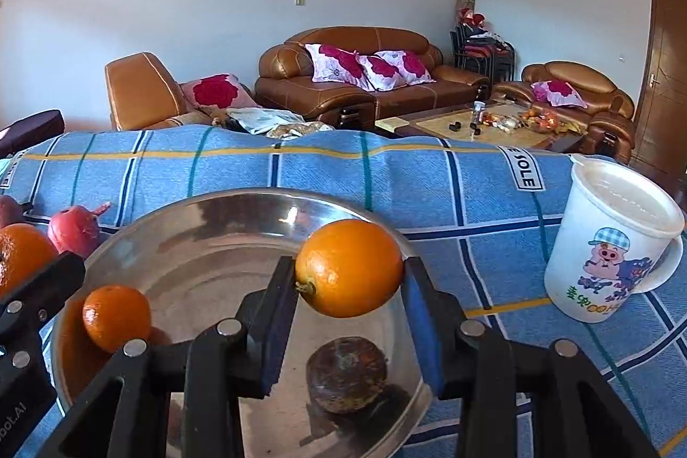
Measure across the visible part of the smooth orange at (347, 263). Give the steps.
Actual size ≈ 3.4 cm
Opposite edges: (334, 221), (364, 313)
Apparent size = √((364 - 334)² + (313 - 221)²) = 97 px
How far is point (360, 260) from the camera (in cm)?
10.3
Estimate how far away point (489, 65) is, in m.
3.283
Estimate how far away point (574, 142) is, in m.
1.573
